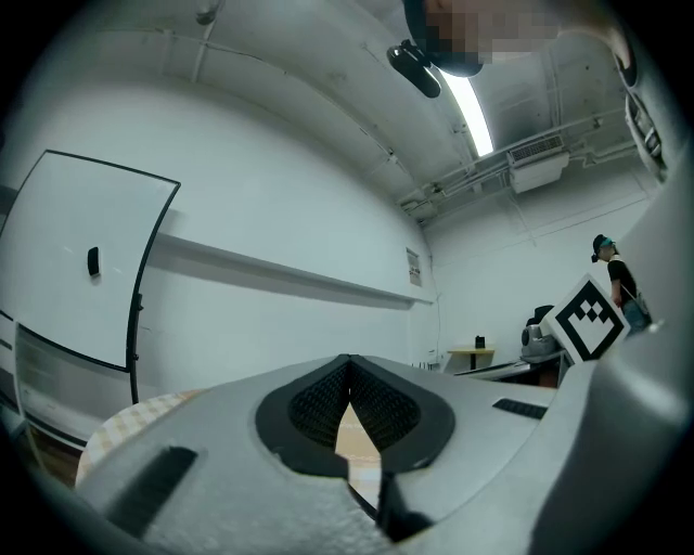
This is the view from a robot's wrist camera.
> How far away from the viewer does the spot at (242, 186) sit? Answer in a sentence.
Relative to the camera, the spot at (242, 186) sits at a depth of 0.896 meters.
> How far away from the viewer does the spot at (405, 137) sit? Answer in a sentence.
Relative to the camera, the spot at (405, 137) sits at a depth of 1.639 meters.
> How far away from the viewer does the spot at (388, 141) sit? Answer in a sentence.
Relative to the camera, the spot at (388, 141) sits at a depth of 1.722 meters.
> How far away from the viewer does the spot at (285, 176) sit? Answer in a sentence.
Relative to the camera, the spot at (285, 176) sits at a depth of 1.146 meters.
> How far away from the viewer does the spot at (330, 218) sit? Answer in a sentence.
Relative to the camera, the spot at (330, 218) sits at a depth of 1.369 meters.
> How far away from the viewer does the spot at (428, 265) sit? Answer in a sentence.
Relative to the camera, the spot at (428, 265) sits at a depth of 2.693 meters.
